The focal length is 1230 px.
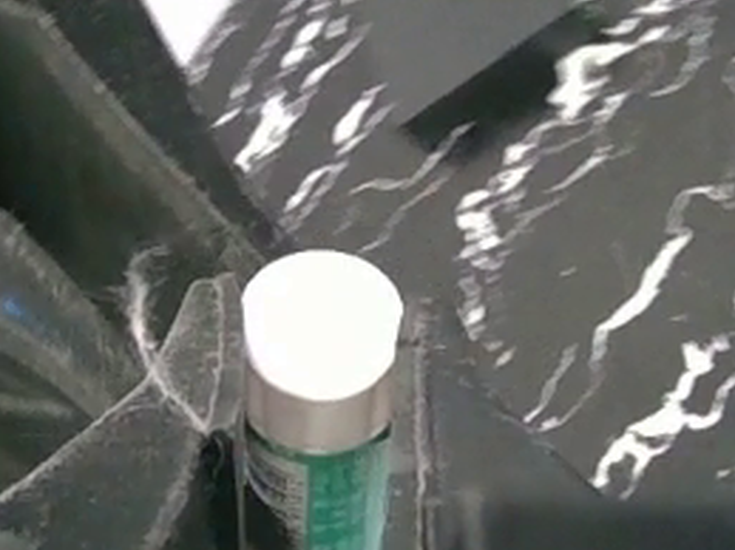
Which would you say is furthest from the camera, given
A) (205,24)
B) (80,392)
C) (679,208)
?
(205,24)

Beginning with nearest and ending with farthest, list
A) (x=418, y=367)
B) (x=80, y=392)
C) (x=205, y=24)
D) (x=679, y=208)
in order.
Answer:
(x=418, y=367) → (x=80, y=392) → (x=679, y=208) → (x=205, y=24)

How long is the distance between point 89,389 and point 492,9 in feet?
1.443

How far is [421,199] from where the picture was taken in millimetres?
574

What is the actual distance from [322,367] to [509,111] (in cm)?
44.8

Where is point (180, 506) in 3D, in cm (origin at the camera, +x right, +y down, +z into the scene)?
(-1.2, 1.5, 8.4)

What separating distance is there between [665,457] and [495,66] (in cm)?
19.2

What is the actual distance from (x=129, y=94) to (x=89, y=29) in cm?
1.0

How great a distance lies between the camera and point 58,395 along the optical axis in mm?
152

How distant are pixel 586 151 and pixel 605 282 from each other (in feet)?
0.206

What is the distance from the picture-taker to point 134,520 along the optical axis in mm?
81

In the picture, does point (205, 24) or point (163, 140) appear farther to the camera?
point (205, 24)

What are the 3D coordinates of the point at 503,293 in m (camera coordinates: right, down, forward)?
(0.058, 0.007, 0.526)

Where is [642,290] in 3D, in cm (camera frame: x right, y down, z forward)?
(10.9, 0.6, 48.6)

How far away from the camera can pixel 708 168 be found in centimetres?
48.7

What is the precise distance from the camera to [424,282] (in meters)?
0.555

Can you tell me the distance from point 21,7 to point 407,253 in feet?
1.363

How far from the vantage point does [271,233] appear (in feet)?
0.535

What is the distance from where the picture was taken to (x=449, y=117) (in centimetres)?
56.8

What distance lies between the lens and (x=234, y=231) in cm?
16.0

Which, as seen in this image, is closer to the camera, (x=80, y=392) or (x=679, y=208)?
(x=80, y=392)

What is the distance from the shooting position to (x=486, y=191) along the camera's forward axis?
0.552 m

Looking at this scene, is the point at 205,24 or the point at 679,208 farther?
the point at 205,24
